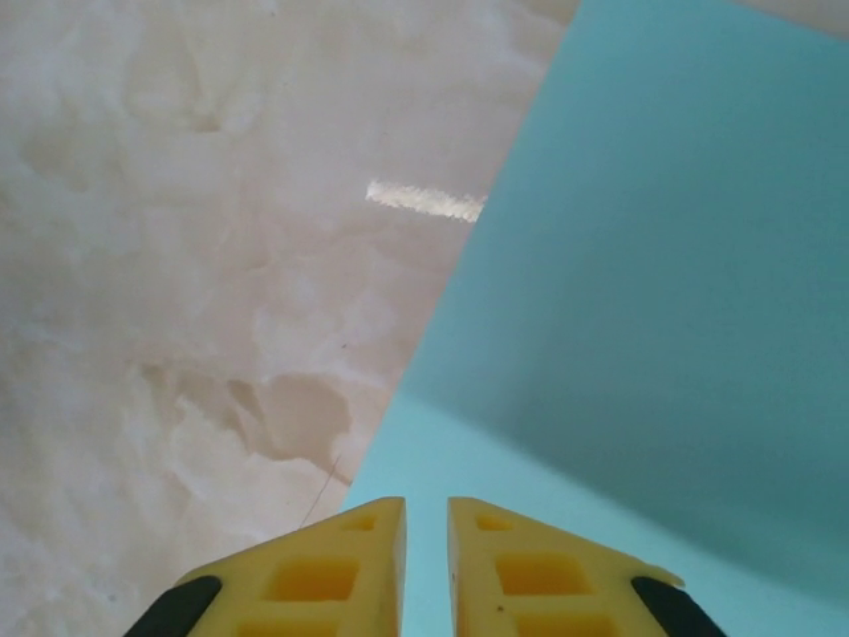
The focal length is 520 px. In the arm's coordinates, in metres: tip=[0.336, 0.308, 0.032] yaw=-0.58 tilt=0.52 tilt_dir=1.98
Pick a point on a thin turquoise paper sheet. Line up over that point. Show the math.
Thin turquoise paper sheet: at (626, 377)
Going straight down, the gripper lands at: (475, 466)
Gap right in the picture ≈ 0.030 m
Gap up in the picture ≈ 0.025 m
Picture right, in the arm's axes = (cos(yaw), sin(yaw)) = (cos(-0.58), sin(-0.58)) = (0.836, -0.548)
Picture up, in the arm's axes = (-sin(yaw), cos(yaw)) = (0.548, 0.836)
Move = gap right × picture right + gap up × picture up = 0.030 × (0.836, -0.548) + 0.025 × (0.548, 0.836) = (0.039, 0.004) m
New position = tip + move = (0.336, 0.308) + (0.039, 0.004) = (0.375, 0.312) m
Distance to move = √(0.039² + 0.004²) = 0.039 m
Lined up to begin with (within 0.02 m)? 0.039 ≥ 0.02, so no
